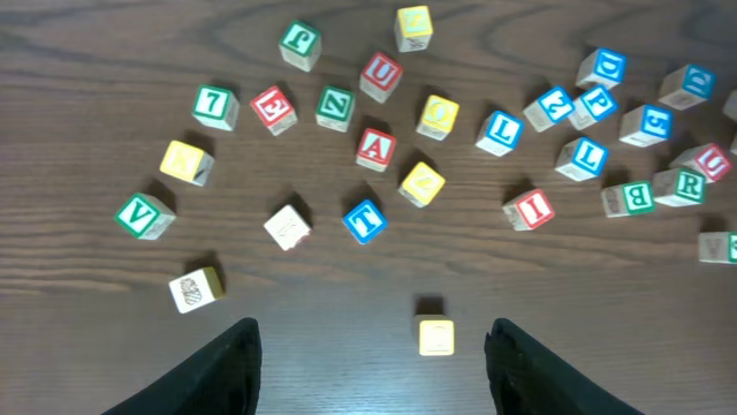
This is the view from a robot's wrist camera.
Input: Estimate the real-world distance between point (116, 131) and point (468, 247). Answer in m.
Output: Estimated: 0.363 m.
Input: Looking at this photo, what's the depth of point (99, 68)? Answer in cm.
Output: 36.7 cm from the camera.
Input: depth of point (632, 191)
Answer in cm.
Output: That's 36.2 cm.
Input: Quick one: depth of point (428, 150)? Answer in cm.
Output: Approximately 38.2 cm.
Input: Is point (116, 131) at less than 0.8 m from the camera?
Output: Yes.
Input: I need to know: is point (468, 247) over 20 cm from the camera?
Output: Yes.
